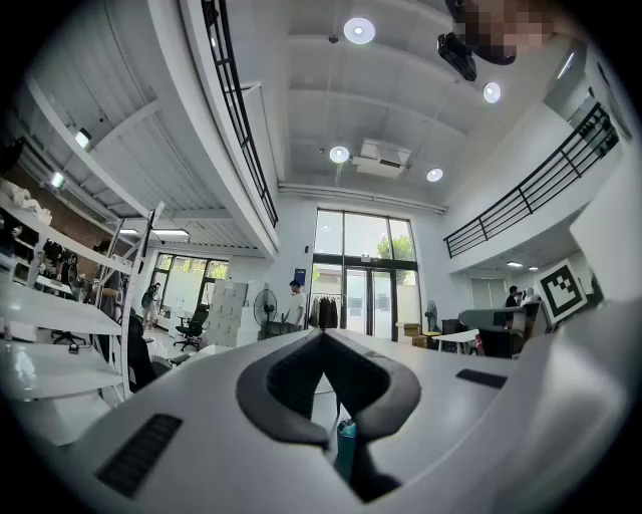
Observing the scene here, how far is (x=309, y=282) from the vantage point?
4.05 metres

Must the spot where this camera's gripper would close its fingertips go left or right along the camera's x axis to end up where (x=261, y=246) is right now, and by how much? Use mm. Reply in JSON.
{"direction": "left", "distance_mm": 1354}

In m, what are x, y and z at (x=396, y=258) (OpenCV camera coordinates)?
(2.552, 0.060, 4.790)

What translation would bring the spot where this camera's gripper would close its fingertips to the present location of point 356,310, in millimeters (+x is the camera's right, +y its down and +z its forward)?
(1021, 1498, 4048)

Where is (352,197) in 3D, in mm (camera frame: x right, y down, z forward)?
(1088, -2034, 4932)

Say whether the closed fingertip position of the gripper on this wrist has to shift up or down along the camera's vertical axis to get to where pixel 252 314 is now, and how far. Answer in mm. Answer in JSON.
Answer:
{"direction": "down", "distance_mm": 1295}

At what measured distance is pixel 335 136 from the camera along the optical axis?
381.8 centimetres

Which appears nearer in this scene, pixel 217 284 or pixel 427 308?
pixel 217 284

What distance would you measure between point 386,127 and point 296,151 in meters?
2.88

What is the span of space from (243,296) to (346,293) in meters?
2.78

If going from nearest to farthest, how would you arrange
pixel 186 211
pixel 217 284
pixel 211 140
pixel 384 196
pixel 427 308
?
pixel 211 140, pixel 186 211, pixel 217 284, pixel 427 308, pixel 384 196

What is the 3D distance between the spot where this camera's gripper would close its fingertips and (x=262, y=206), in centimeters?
288.8

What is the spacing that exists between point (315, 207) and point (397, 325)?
175.74 inches

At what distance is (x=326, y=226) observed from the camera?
16.395 feet

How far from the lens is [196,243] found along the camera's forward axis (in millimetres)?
4084

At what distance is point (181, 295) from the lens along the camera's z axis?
373.0 centimetres

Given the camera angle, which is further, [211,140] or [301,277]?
[301,277]

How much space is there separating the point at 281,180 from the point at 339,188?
1.91 metres

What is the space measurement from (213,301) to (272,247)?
6.758 feet

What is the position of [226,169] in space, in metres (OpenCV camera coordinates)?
(-1.117, -1.037, 1.481)

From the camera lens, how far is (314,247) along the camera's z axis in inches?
183.34

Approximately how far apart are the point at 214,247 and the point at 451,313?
25.961 ft

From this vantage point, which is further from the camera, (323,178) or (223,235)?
(323,178)

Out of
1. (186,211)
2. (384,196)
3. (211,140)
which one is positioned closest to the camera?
(211,140)

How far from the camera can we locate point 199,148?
1041 millimetres

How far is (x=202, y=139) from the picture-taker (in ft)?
3.22

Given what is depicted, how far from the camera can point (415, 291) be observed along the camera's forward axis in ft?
14.58
